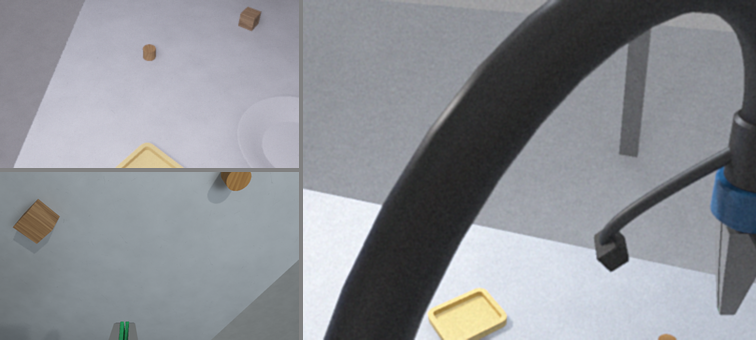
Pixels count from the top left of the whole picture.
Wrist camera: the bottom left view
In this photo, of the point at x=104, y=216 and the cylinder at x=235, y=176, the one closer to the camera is the cylinder at x=235, y=176.
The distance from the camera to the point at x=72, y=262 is 37 centimeters.
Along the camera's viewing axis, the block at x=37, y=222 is 27 centimeters out.
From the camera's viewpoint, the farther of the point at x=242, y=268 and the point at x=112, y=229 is the point at x=242, y=268.
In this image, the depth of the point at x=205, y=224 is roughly 32 centimeters.
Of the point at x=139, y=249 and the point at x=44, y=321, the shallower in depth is the point at x=139, y=249.
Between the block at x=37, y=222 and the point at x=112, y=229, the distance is 10 centimeters.
